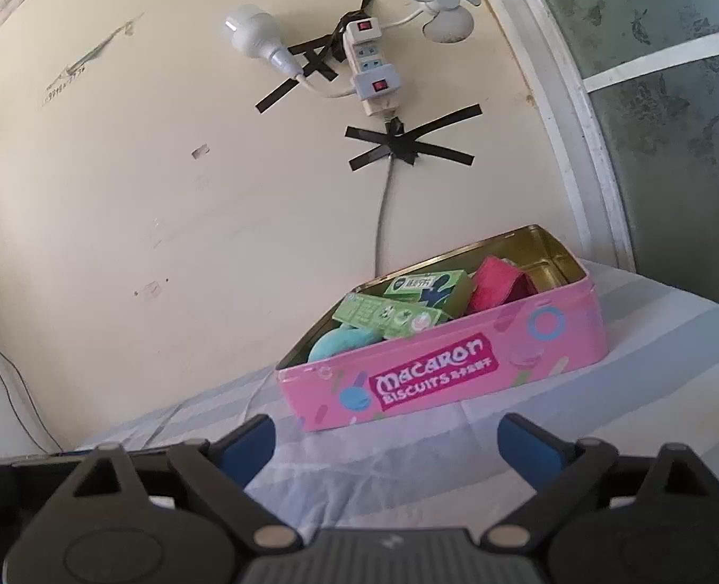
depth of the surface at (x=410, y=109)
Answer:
59.0 cm.
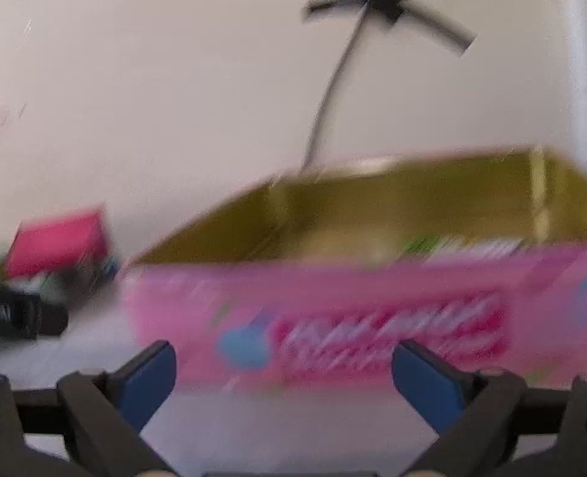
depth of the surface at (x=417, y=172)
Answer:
47.2 cm.
